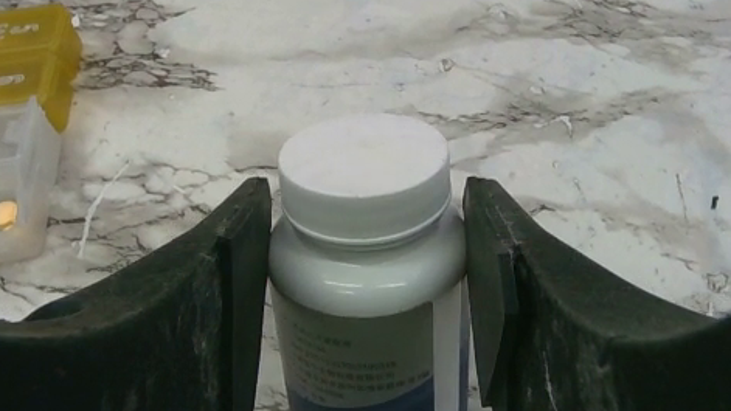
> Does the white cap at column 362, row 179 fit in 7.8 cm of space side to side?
yes
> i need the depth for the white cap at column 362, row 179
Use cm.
12.8 cm
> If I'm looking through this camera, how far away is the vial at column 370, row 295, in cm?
12.4 cm
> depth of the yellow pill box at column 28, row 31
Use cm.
24.9 cm
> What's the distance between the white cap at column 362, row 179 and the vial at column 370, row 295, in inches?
0.9 in
